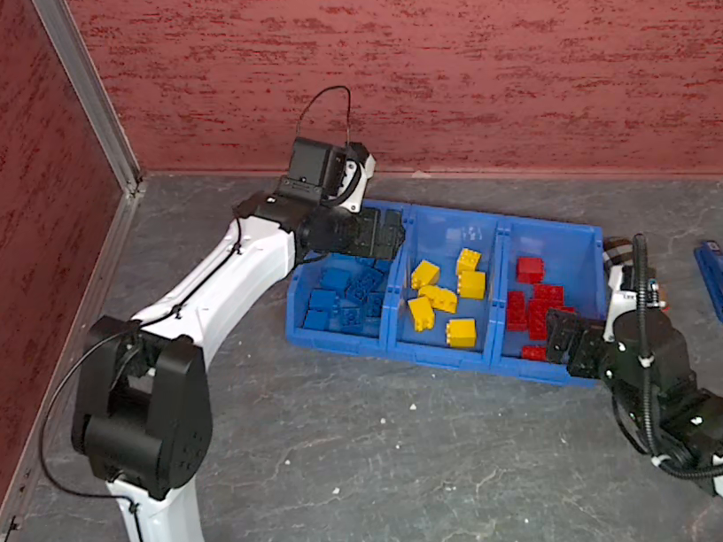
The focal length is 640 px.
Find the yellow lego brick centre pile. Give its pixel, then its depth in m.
(470, 283), 1.049 m
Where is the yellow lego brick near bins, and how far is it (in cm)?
(468, 271), 106.7 cm
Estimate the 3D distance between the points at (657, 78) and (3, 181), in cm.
103.0
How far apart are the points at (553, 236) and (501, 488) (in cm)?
44.9
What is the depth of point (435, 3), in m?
0.980
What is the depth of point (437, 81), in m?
1.099
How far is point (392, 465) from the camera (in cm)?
89.0
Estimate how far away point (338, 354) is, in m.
0.993
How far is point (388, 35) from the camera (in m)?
1.027
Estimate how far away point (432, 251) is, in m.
1.107
